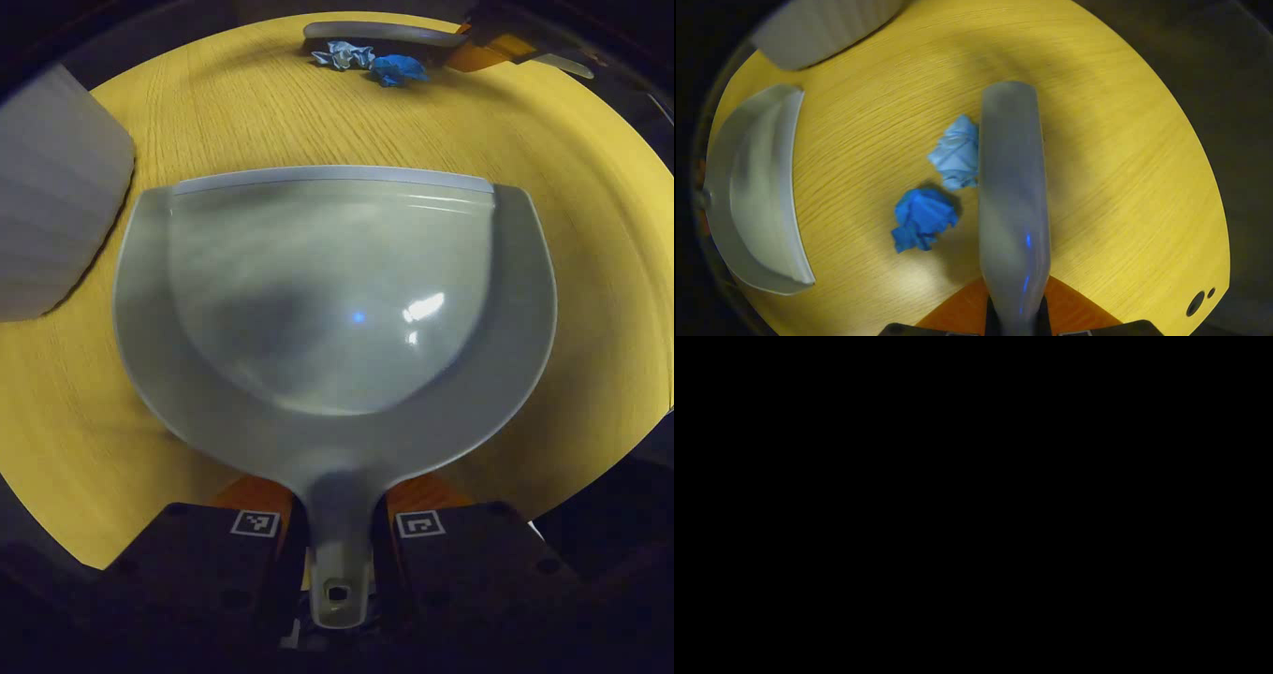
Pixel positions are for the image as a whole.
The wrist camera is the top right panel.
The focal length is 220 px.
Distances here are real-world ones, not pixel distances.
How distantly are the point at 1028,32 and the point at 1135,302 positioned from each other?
1.138 ft

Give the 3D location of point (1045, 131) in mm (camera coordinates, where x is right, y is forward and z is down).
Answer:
(55, 164, -34)

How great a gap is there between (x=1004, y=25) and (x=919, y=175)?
18.8 cm

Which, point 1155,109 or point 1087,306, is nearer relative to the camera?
point 1087,306

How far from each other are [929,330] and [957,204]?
0.10m

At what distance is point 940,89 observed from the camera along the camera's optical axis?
0.17 meters

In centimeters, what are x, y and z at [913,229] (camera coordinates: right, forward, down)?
(-4.1, 13.2, 4.4)

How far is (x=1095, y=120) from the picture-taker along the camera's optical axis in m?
0.17

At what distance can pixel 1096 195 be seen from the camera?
15.8 centimetres

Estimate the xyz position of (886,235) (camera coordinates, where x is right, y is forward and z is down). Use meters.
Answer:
(-0.069, 0.150, 0.056)

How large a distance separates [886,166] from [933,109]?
0.06 metres

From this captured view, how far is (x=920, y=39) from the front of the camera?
177 mm

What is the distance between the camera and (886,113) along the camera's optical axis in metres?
0.16

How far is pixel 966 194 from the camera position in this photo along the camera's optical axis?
0.16 m

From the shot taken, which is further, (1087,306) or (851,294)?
(851,294)

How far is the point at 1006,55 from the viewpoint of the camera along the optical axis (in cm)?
17.3

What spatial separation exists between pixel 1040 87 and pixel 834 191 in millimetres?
201

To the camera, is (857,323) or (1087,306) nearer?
(1087,306)

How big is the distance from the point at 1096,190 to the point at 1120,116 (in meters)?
0.09

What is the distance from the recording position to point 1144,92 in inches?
6.94

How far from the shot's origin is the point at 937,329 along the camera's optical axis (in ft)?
0.22
